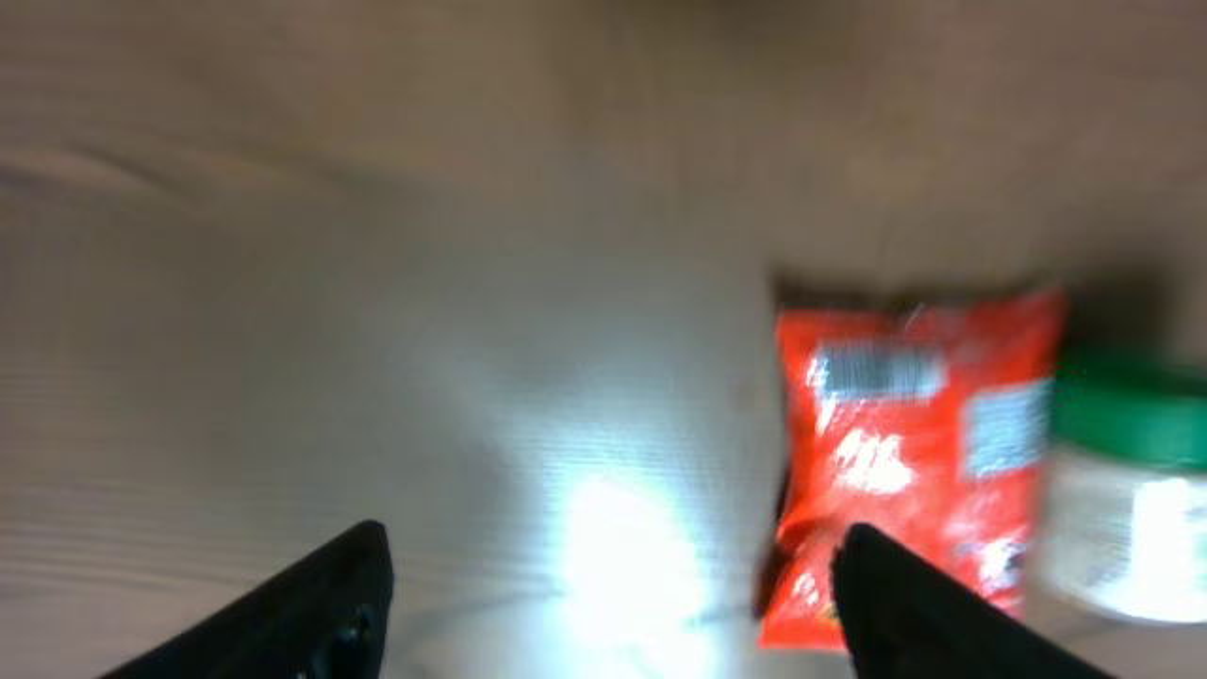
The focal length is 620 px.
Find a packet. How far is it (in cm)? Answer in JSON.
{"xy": [913, 453], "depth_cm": 22.2}
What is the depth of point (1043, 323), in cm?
22.9
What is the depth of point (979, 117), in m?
0.229
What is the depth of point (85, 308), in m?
0.248
